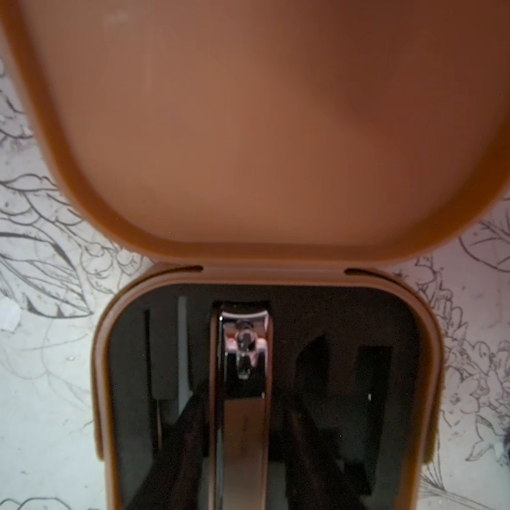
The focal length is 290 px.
The chrome nail clipper seen at (242,353) sideways from the fingers: how far? In mm, please. Digits only. Use signs: + is left. Answer: +1
Give me the side offset to the open tan case seen at (103,375), measured from the fingertips. In mm, please. Digits only. Count left as positive. Answer: +43
I'm the arm. In my wrist camera, how far is the chrome nail clipper seen at (242,353) above or below where I'm pointing? In mm, please. Digits only. Count up as positive. Answer: +25
How far above or below the gripper's pointing line is the open tan case seen at (103,375) in the wrist camera image? In mm, please. Digits only. Count up as positive. Answer: +18
